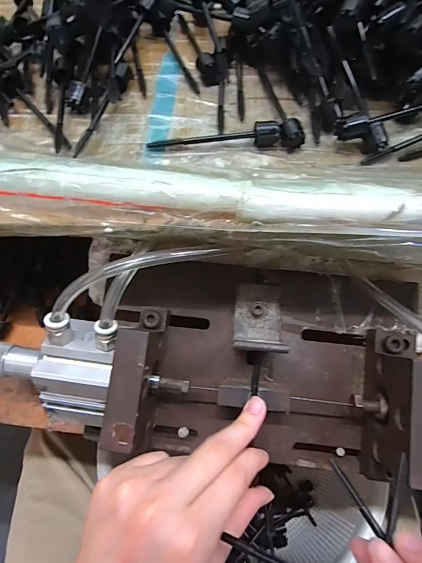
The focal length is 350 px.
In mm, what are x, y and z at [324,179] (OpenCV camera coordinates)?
(68, -61, 211)

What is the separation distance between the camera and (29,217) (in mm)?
212

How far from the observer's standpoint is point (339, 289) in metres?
0.28

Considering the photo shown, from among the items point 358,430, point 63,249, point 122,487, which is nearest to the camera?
point 122,487

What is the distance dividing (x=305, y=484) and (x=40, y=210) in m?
0.52

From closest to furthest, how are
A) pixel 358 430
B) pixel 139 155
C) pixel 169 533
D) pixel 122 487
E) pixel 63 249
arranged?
pixel 169 533 → pixel 122 487 → pixel 139 155 → pixel 358 430 → pixel 63 249

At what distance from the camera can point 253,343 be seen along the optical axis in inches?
8.97

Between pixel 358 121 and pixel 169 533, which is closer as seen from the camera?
pixel 169 533

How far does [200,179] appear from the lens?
203 mm

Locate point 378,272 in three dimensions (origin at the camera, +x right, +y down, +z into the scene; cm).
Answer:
(14.0, -0.8, 29.3)

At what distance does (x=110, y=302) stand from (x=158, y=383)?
0.07 metres

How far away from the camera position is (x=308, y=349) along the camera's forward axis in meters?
0.27

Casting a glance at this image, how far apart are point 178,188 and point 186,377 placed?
5.84 inches

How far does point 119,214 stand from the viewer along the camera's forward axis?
21.1 cm

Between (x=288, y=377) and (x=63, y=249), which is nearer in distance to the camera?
(x=288, y=377)

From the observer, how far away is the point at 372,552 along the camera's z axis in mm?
159

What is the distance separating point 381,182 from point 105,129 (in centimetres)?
18.5

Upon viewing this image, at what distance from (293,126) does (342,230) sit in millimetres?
79

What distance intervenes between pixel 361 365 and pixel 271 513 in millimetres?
325

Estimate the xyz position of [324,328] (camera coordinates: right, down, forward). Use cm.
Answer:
(8.9, 3.6, 27.6)

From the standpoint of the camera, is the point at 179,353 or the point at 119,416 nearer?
the point at 119,416

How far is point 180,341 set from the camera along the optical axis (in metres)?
0.28

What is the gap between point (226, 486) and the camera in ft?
0.61
